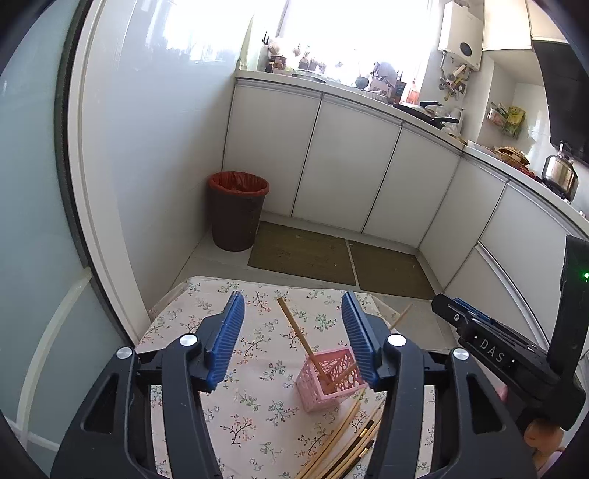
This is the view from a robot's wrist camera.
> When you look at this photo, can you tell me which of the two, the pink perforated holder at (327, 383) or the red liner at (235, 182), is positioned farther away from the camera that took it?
The red liner, by depth.
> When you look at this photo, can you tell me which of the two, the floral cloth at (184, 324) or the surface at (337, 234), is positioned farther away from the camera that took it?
The surface at (337, 234), by depth.
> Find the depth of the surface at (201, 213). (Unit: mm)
I'd estimate 956 millimetres.
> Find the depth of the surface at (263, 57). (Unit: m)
About 1.061 metres from the camera.
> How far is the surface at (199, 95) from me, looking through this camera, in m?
0.583 metres.
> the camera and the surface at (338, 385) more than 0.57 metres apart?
no
